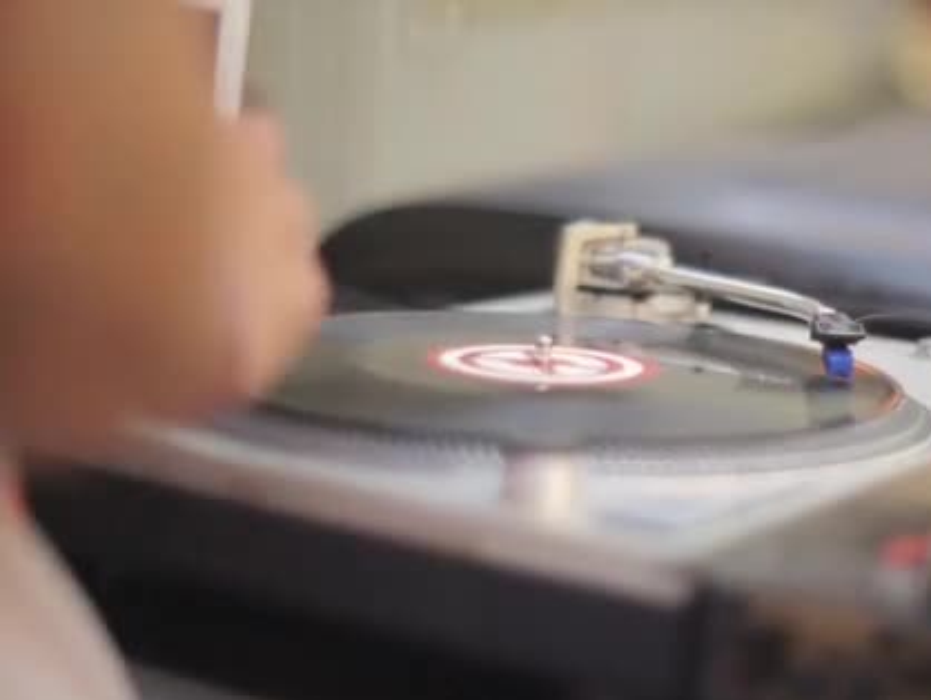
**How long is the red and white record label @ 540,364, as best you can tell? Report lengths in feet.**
0.3 feet.

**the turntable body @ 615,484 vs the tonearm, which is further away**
The tonearm.

